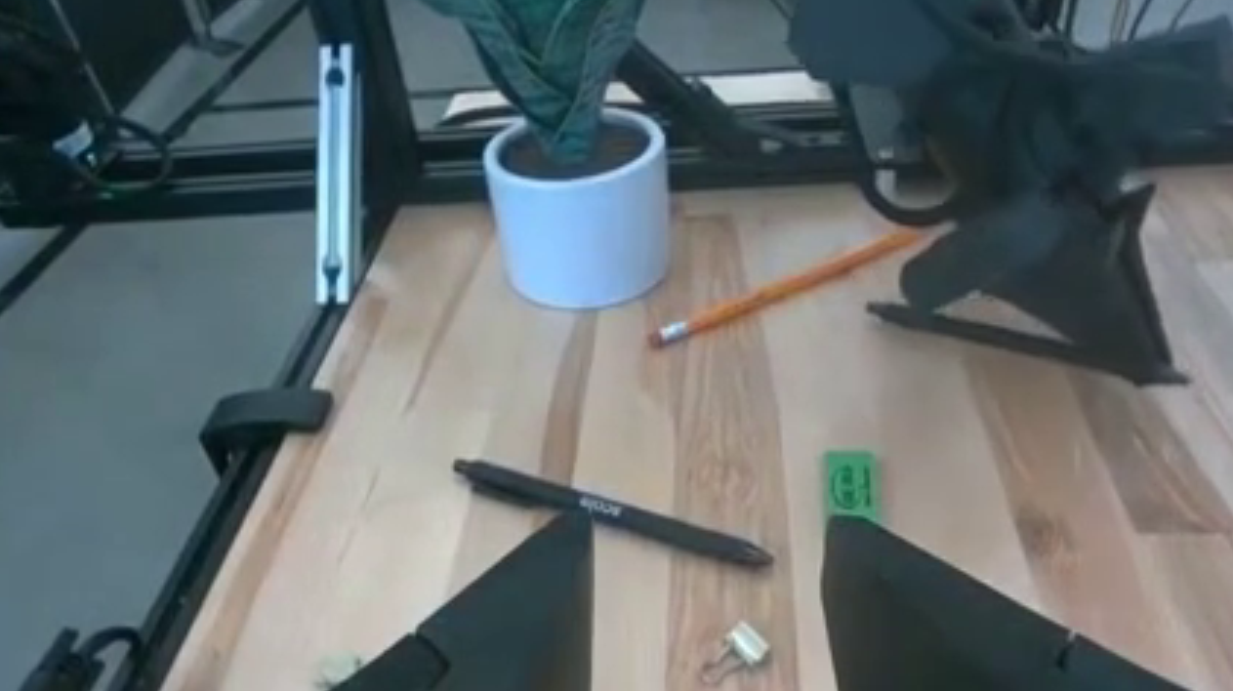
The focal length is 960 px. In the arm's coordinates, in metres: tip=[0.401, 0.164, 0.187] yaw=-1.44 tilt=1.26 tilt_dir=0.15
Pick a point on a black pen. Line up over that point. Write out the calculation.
Black pen: at (496, 481)
Going straight down, the gripper lands: below the picture
Error right in the picture ≈ -0.079 m
Error up in the picture ≈ 0.218 m
Picture right, in the arm's axes = (cos(yaw), sin(yaw)) = (cos(-1.44), sin(-1.44)) = (0.130, -0.991)
Picture up, in the arm's axes = (-sin(yaw), cos(yaw)) = (0.991, 0.130)
Move = error right × picture right + error up × picture up = -0.079 × (0.130, -0.991) + 0.218 × (0.991, 0.130) = (0.206, 0.107) m
Goal = tip + move = (0.401, 0.164) + (0.206, 0.107) = (0.607, 0.271) m
Length of the move = √(0.206² + 0.107²) = 0.232 m
Lined up to begin with (within 0.02 m)? 0.232 ≥ 0.02, so no
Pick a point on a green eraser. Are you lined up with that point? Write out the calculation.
Green eraser: at (847, 464)
Going straight down, the gripper lands: below the picture
Error right in the picture ≈ 0.069 m
Error up in the picture ≈ 0.216 m
Picture right, in the arm's axes = (cos(yaw), sin(yaw)) = (cos(-1.44), sin(-1.44)) = (0.130, -0.991)
Picture up, in the arm's axes = (-sin(yaw), cos(yaw)) = (0.991, 0.130)
Move = error right × picture right + error up × picture up = 0.069 × (0.130, -0.991) + 0.216 × (0.991, 0.130) = (0.223, -0.040) m
Goal = tip + move = (0.401, 0.164) + (0.223, -0.040) = (0.624, 0.124) m
Length of the move = √(0.223² + (-0.040)²) = 0.227 m
Lined up (within 0.02 m)? 0.227 ≥ 0.02, so no
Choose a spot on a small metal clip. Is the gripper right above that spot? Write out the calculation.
Small metal clip: at (745, 645)
Going straight down, the gripper lands: below the picture
Error right in the picture ≈ 0.017 m
Error up in the picture ≈ 0.132 m
Picture right, in the arm's axes = (cos(yaw), sin(yaw)) = (cos(-1.44), sin(-1.44)) = (0.130, -0.991)
Picture up, in the arm's axes = (-sin(yaw), cos(yaw)) = (0.991, 0.130)
Move = error right × picture right + error up × picture up = 0.017 × (0.130, -0.991) + 0.132 × (0.991, 0.130) = (0.133, 0.000) m
Goal = tip + move = (0.401, 0.164) + (0.133, 0.000) = (0.534, 0.164) m
Length of the move = √(0.133² + 0.000²) = 0.133 m
Lined up (within 0.02 m)? 0.133 ≥ 0.02, so no
